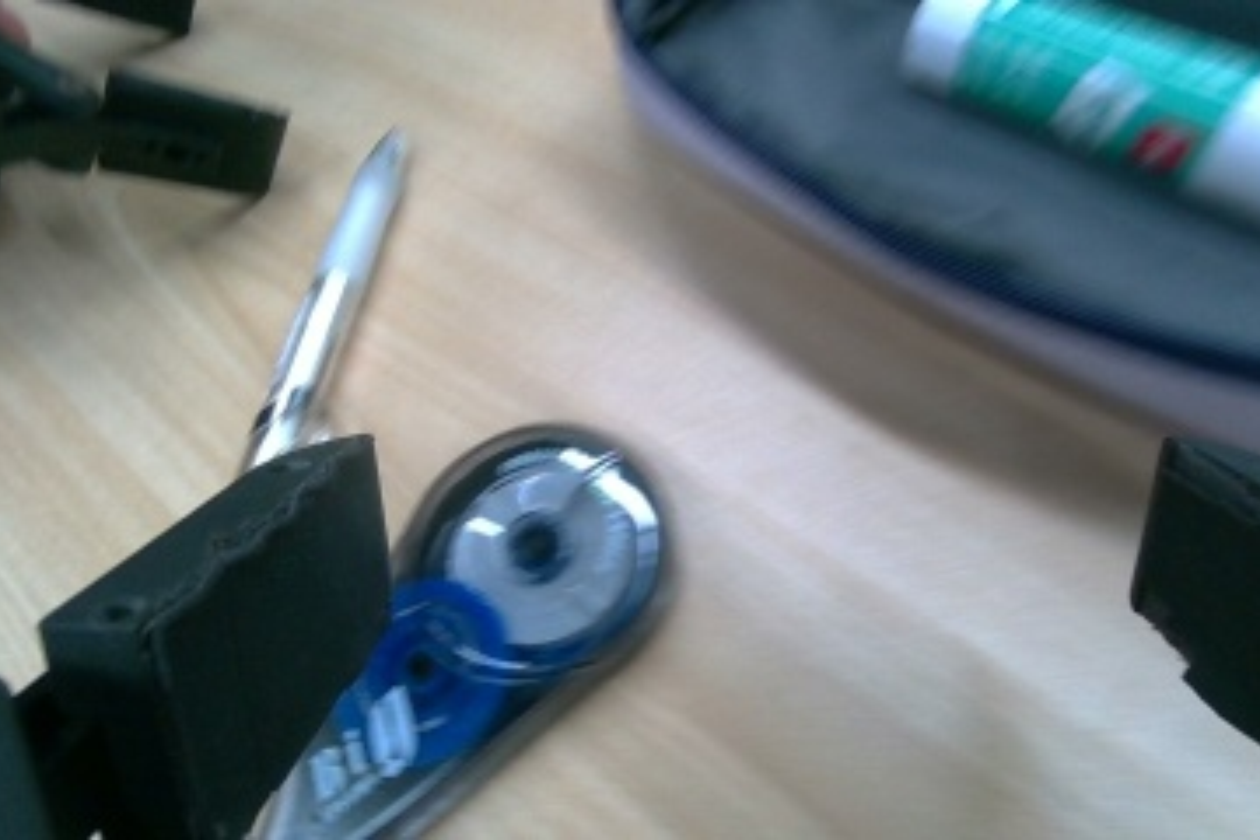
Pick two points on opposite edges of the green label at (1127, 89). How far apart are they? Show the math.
True size ~ 5.3 cm
Edges: (972, 43), (1224, 118)
Size in pixels = sqrt((1224 - 972)**2 + (118 - 43)**2) = 263 px
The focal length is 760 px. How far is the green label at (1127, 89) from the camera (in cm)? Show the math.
Depth = focal length * true size / size in pixels = 760 * 5.3 / 263 = 15.3 cm
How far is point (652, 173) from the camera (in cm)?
19.7
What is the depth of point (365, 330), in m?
0.181
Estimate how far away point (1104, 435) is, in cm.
14.8
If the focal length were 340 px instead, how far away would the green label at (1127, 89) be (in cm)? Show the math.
Depth = focal length * true size / size in pixels = 340 * 5.3 / 263 = 6.9 cm
